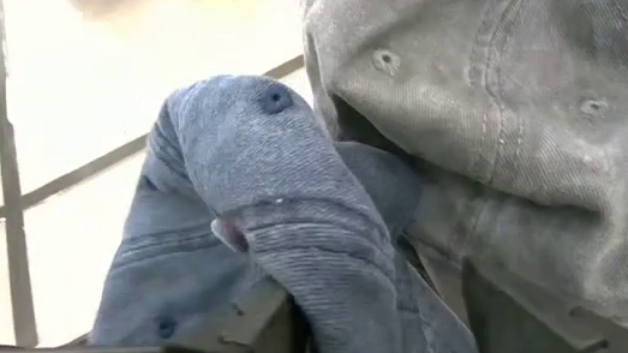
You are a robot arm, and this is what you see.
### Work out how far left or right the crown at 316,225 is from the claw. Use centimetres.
left 2 centimetres

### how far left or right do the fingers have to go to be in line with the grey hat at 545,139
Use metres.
right 0.04 metres

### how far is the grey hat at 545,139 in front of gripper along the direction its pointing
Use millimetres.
approx. 13 millimetres

